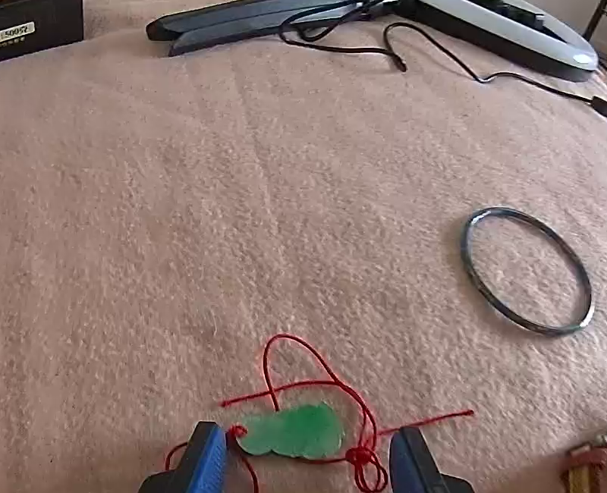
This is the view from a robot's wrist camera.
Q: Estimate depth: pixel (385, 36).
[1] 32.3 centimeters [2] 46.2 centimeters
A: 1
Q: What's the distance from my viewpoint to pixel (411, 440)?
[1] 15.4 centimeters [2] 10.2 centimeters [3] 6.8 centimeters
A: 2
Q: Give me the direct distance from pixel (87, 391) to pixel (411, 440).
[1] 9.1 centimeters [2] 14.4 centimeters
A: 1
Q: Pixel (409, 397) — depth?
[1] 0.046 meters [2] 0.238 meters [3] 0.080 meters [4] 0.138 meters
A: 4
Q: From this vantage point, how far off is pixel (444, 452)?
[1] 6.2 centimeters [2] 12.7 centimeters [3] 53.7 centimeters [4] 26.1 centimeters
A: 2
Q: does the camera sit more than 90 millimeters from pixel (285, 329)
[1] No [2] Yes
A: 2
